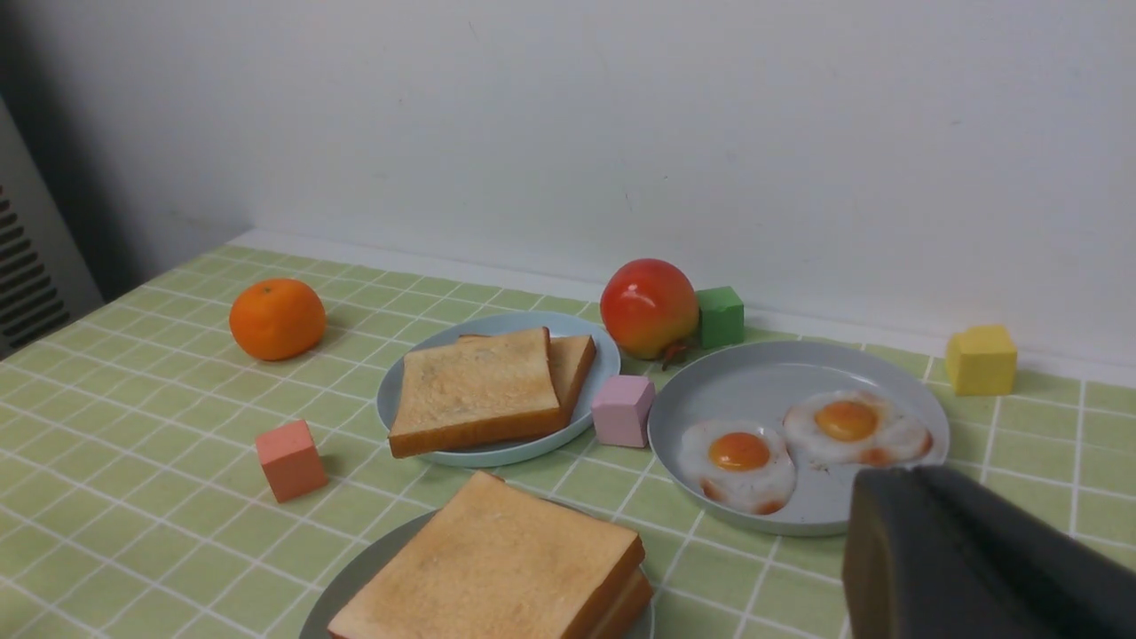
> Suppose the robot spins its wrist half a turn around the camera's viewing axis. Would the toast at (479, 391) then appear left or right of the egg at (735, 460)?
Right
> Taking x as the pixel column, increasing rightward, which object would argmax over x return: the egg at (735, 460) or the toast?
The egg
